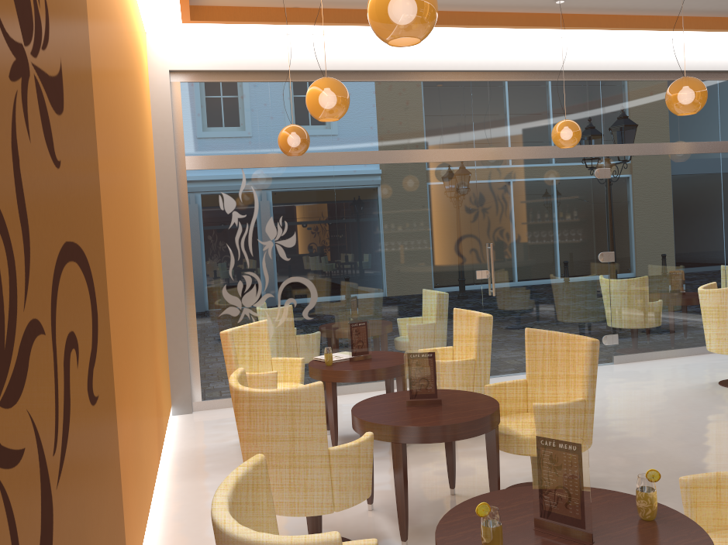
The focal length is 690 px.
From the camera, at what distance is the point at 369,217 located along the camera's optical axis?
7522 millimetres

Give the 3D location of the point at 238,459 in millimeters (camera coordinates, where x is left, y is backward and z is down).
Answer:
(994, -5475, 1482)

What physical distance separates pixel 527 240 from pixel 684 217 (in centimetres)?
213

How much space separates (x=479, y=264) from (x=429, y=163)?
128 centimetres

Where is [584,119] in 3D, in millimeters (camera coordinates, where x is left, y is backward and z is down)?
(-2610, -8070, -1809)

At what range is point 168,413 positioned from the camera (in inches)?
257

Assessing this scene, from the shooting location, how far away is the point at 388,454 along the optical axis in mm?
5375

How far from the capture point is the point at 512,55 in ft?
25.4

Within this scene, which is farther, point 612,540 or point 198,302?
point 198,302

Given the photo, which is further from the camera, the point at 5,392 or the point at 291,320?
the point at 291,320

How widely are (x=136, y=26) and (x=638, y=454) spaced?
518cm

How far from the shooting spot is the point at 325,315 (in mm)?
7451

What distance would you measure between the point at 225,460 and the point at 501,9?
5.22 metres

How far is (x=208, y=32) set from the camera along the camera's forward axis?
22.9ft

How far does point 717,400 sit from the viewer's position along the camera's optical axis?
6.34m

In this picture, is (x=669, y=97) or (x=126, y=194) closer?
(x=126, y=194)

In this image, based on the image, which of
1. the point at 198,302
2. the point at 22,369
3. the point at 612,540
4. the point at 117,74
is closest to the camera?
the point at 22,369

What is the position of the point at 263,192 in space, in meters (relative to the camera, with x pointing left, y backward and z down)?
(1.06, -7.25, -0.85)

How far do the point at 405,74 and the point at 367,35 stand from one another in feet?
1.96

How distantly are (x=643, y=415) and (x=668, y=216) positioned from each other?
3.31 metres

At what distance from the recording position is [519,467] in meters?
4.88

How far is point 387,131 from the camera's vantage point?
24.7 ft

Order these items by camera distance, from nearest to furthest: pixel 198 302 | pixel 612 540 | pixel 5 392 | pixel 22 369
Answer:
1. pixel 5 392
2. pixel 22 369
3. pixel 612 540
4. pixel 198 302
